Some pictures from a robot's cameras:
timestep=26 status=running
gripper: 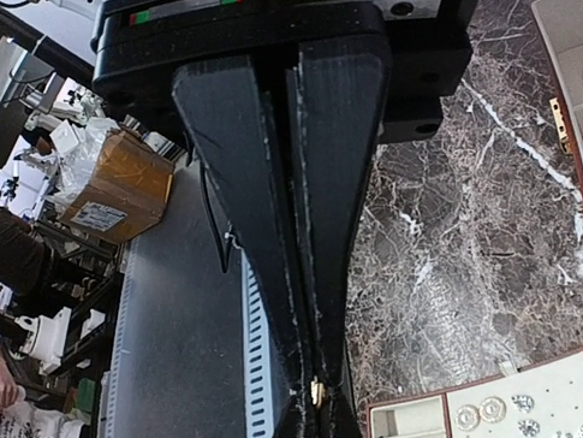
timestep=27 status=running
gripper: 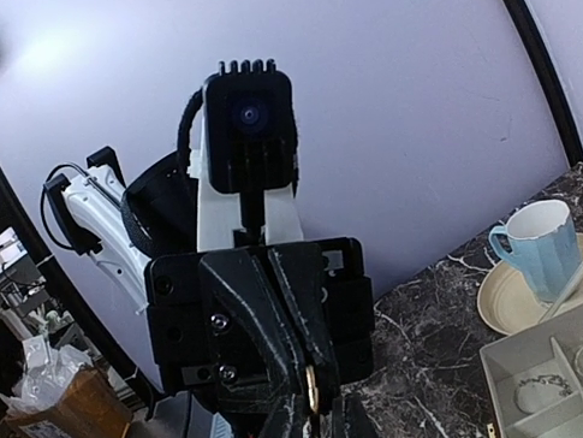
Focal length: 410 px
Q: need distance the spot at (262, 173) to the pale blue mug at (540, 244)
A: Approximately 366 millimeters
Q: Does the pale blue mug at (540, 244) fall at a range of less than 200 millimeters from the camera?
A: No
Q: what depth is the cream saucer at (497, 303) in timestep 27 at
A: Approximately 498 millimeters
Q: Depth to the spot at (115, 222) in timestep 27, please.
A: Approximately 368 millimeters
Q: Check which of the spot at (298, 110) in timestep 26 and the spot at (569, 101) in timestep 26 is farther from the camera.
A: The spot at (569, 101) in timestep 26
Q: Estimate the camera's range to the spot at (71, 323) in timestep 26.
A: Approximately 855 millimeters
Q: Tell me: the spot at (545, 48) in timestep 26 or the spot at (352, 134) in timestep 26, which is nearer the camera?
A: The spot at (352, 134) in timestep 26
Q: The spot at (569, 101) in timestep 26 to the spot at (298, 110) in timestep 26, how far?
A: Approximately 204 millimeters
